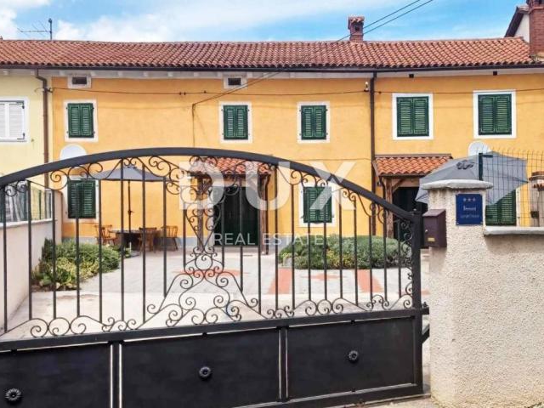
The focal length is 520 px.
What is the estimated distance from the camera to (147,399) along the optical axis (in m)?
3.83

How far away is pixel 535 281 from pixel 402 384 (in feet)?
4.67

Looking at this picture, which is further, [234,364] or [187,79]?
[187,79]

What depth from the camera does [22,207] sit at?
969 centimetres

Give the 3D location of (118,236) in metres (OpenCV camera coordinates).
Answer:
(-4.89, 1.04, 16.65)

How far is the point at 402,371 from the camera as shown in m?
4.54

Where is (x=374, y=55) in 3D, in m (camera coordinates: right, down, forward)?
(3.70, -5.37, 18.96)

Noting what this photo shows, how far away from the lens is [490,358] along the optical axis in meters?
4.33

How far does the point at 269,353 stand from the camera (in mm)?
4148

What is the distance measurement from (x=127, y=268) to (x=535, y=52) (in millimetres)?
15245

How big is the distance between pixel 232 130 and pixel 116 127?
4008 millimetres

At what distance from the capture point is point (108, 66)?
17522mm

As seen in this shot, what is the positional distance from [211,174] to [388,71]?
14.9m

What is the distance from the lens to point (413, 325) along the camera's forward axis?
15.0ft

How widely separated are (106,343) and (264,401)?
4.32 feet

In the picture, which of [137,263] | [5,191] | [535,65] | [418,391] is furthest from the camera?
[535,65]

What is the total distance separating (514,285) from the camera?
4374mm

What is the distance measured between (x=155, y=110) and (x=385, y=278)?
595 inches

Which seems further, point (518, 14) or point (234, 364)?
point (518, 14)

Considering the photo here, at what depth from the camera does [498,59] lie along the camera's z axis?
703 inches

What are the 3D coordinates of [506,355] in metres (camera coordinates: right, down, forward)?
(1.95, 1.26, 4.37)

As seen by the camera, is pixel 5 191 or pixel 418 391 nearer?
pixel 5 191

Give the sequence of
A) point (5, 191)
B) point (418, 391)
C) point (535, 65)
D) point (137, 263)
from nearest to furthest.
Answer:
point (5, 191) < point (418, 391) < point (137, 263) < point (535, 65)
